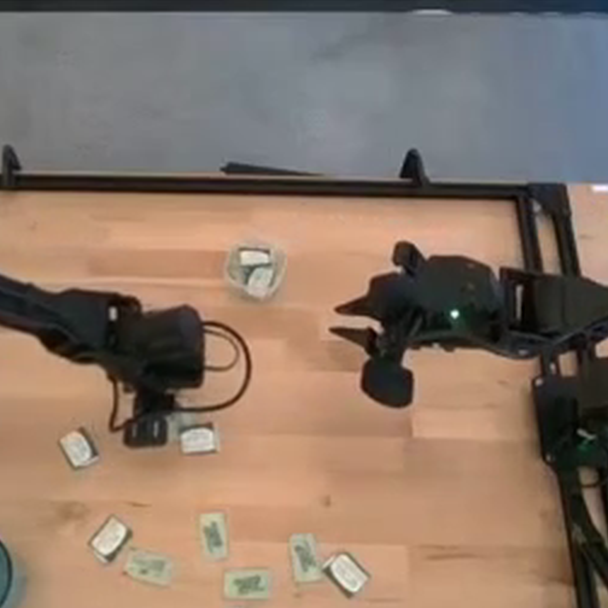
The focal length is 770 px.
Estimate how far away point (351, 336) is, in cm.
89.4
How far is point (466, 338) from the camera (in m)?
0.802
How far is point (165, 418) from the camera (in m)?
0.954
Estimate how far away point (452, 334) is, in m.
0.810
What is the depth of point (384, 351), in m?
0.862
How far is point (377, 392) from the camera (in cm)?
82.8
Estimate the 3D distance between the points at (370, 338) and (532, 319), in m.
0.176
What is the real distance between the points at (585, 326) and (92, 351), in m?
0.496
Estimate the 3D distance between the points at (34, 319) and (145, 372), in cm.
19.1
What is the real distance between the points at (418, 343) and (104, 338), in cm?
34.3
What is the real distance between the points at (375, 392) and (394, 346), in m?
0.064
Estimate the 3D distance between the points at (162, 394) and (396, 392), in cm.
30.0
